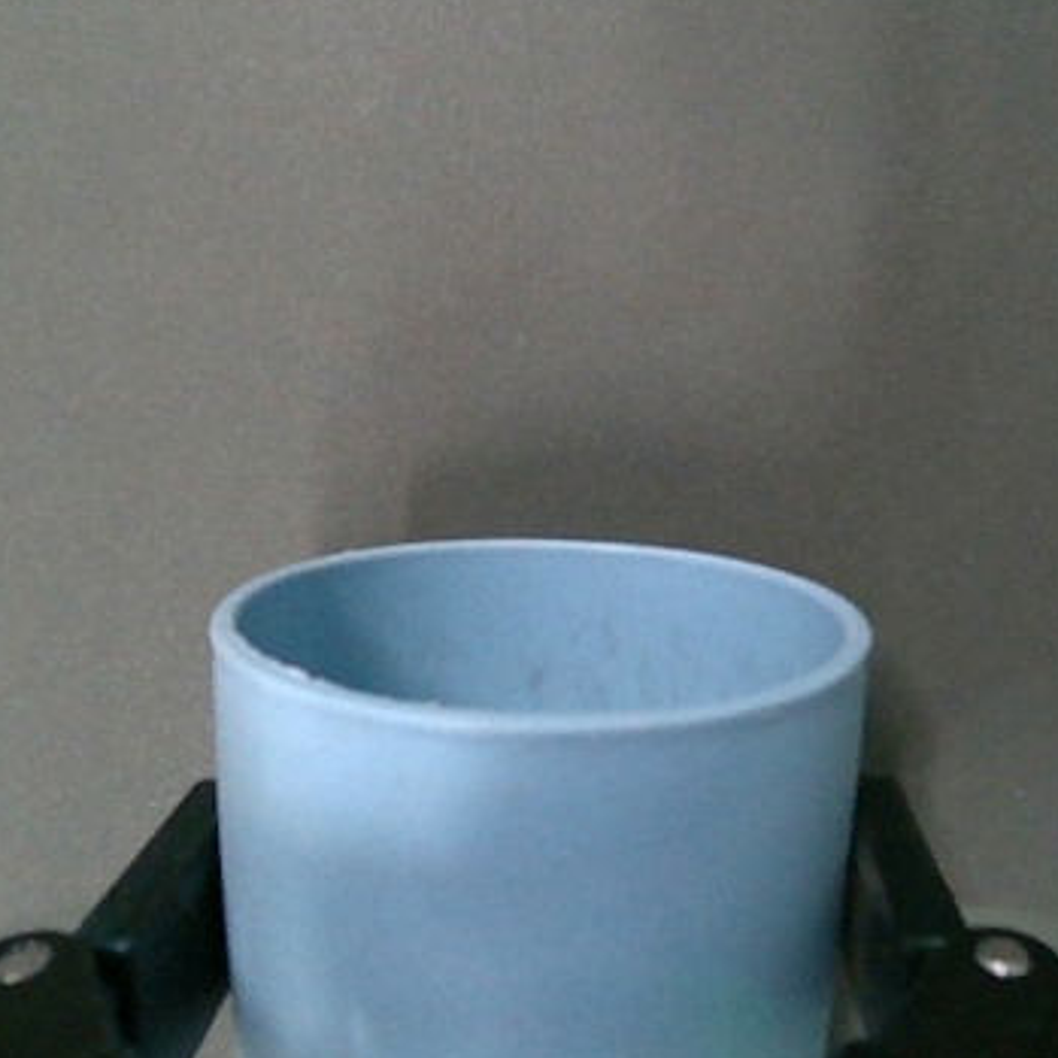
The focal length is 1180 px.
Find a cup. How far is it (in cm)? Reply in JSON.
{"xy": [535, 780], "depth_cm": 10.5}
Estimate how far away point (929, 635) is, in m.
0.175
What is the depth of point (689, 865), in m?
0.110
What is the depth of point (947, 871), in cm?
17.5
